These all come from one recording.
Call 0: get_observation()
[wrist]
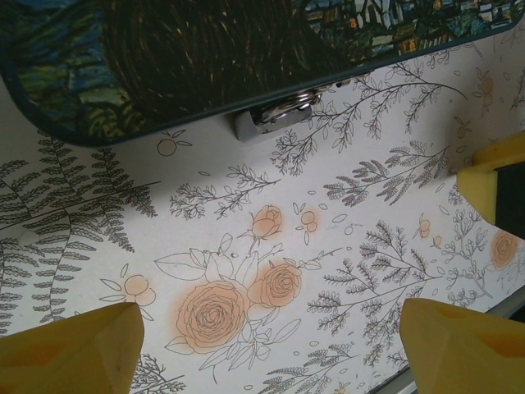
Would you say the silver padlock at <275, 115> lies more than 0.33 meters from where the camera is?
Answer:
Nope
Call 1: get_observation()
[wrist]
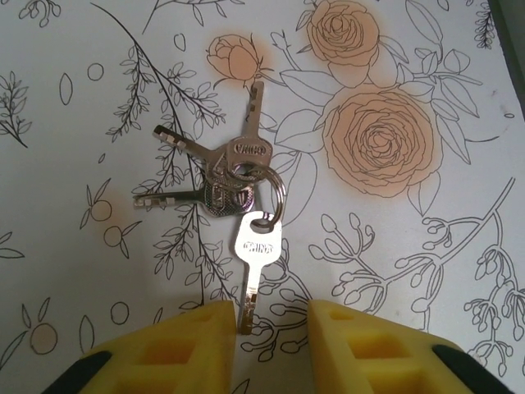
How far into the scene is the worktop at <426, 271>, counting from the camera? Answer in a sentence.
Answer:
Relative to the camera, the worktop at <426, 271> sits at a depth of 0.100 meters.
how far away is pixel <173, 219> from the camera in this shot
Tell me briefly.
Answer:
The z-distance from the camera to pixel <173, 219> is 0.100 meters.
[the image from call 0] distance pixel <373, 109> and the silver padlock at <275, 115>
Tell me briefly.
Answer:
Straight-line distance, pixel <373, 109> to the silver padlock at <275, 115>: 0.086 meters.
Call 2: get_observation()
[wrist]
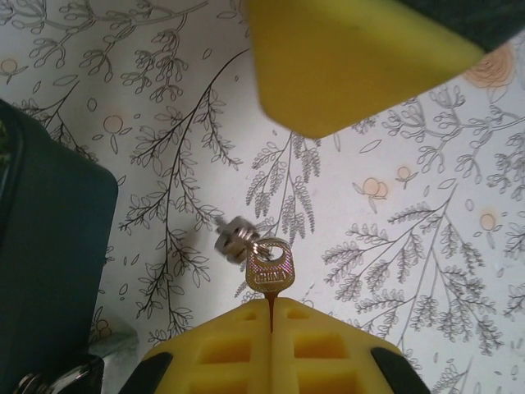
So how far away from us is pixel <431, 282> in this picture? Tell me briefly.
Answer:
Pixel <431, 282> appears at a camera distance of 0.166 meters.
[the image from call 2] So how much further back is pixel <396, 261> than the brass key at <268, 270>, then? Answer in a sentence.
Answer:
Pixel <396, 261> sits deeper in the scene than the brass key at <268, 270>, by 0.063 meters.
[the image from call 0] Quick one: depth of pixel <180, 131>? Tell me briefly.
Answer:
Pixel <180, 131> has a depth from the camera of 0.150 meters.
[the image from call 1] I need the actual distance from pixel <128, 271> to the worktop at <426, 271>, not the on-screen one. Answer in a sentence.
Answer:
The vector from pixel <128, 271> to the worktop at <426, 271> has a length of 0.093 meters.
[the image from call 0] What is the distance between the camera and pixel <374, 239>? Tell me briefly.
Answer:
The range from the camera to pixel <374, 239> is 0.211 meters.
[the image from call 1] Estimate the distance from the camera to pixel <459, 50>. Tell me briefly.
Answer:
The z-distance from the camera to pixel <459, 50> is 0.114 meters.
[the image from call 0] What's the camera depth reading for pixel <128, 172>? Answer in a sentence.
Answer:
Relative to the camera, pixel <128, 172> sits at a depth of 0.143 meters.
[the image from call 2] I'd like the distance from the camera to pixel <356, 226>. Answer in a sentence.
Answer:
The distance from the camera to pixel <356, 226> comes out to 0.164 meters.
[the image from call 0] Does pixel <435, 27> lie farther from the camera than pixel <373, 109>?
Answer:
Nope
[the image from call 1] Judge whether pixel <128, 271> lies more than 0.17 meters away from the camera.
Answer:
Nope
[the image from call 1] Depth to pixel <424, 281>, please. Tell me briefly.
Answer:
The depth of pixel <424, 281> is 0.099 meters.
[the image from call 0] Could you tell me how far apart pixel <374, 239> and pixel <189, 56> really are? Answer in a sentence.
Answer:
The segment joining pixel <374, 239> and pixel <189, 56> has a length of 0.175 meters.
